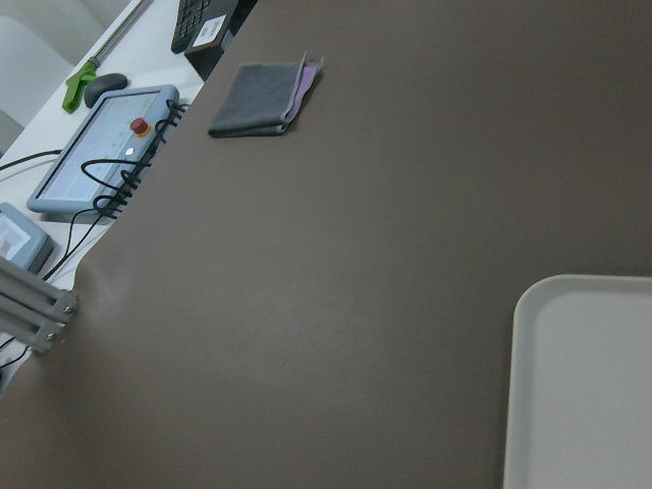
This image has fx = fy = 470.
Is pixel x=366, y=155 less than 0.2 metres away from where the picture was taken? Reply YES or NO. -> NO.
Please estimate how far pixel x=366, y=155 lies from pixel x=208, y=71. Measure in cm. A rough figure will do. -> Approx. 54 centimetres.
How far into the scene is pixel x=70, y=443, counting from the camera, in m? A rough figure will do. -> Approx. 0.43 metres.
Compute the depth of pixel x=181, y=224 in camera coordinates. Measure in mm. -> Approx. 538 millimetres.
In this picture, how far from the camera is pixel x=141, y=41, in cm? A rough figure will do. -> Approx. 116 centimetres.
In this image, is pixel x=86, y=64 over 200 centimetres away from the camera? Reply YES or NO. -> NO.
